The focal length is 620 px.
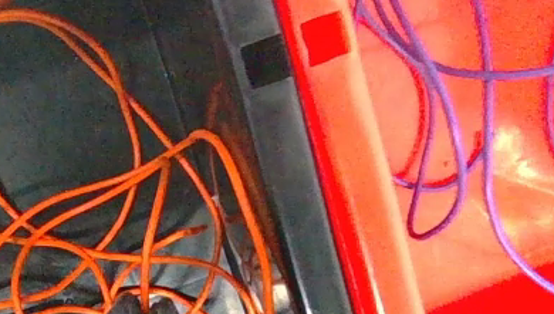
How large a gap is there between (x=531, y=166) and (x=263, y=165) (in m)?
0.134

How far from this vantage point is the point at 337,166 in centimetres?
10.4

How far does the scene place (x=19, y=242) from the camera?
16.0 cm

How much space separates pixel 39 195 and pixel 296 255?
0.292 ft

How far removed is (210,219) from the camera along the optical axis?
0.176 m

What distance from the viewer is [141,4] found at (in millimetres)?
162

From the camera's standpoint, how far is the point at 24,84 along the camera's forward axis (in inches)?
6.19

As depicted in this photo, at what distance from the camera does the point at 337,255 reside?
10.9cm

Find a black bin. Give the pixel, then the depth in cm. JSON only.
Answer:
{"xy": [290, 216], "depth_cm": 10.5}

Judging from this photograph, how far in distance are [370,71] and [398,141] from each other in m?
0.023

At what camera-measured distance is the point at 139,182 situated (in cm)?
16.9

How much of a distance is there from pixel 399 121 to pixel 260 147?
9.9 cm

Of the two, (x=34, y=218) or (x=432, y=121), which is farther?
(x=432, y=121)

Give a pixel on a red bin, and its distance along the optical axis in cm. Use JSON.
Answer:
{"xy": [368, 245], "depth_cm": 10.8}

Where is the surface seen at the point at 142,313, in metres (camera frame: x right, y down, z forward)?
(-0.028, 0.033, 0.126)

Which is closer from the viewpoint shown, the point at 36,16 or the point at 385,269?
the point at 385,269

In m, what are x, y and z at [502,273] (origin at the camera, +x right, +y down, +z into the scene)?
(0.073, 0.039, 0.212)

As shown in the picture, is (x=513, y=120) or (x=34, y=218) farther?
(x=513, y=120)

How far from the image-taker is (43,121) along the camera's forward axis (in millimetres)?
160

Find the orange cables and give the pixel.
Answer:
(41, 223)
